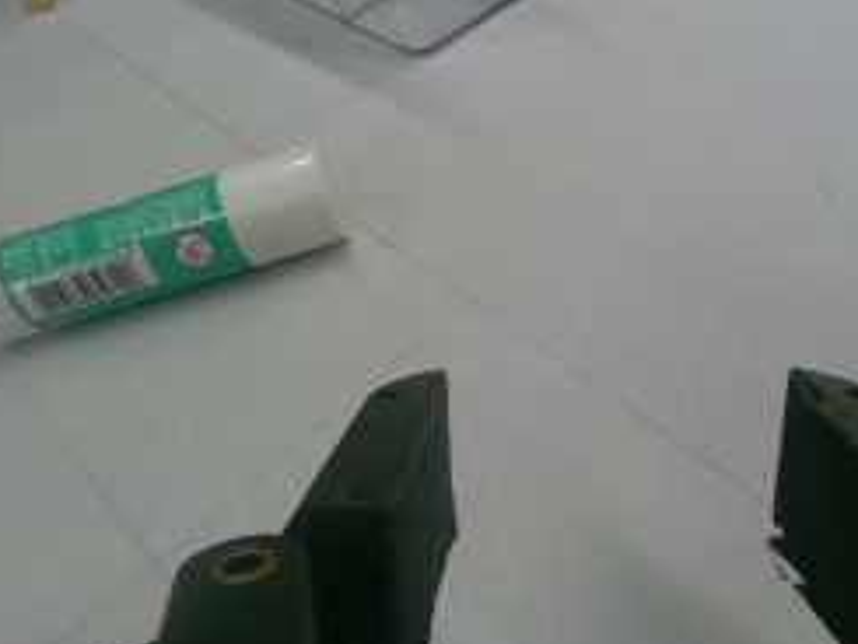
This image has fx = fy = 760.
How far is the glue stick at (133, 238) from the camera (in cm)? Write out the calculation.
Physical size: about 2.3 cm
Edge pixels: (123, 204), (151, 294)
Size in pixels = sqrt((151 - 123)^2 + (294 - 204)^2) = 94 px
Distance from the camera = focal length * physical size / size in pixels = 760 * 2.3 / 94 = 18.6 cm
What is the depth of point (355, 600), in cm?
7.3
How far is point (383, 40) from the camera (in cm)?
26.5
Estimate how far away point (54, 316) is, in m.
0.189
